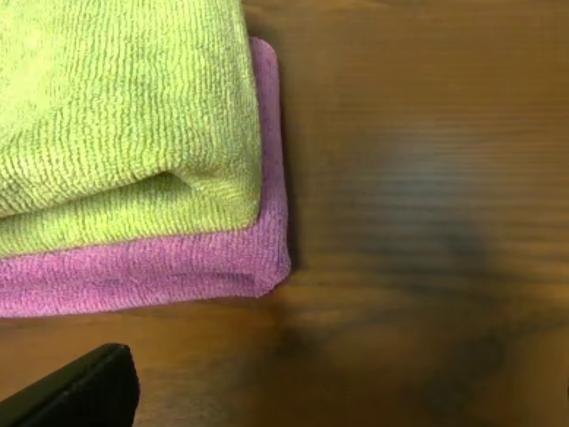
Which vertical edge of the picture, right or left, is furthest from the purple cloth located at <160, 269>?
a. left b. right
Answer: b
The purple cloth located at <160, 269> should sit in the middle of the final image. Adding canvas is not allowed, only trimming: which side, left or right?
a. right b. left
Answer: a
